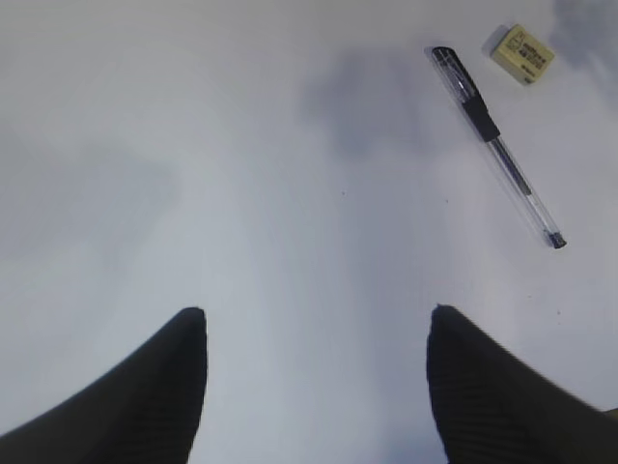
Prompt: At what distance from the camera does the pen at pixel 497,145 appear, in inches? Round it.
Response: About 12 in

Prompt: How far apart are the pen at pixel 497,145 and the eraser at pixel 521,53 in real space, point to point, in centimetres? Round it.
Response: About 6 cm

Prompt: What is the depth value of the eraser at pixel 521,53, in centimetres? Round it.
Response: About 30 cm

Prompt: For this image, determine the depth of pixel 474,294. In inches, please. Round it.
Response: About 12 in

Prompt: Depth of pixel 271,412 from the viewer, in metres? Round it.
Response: About 0.30 m

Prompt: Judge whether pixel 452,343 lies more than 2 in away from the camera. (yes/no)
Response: Yes

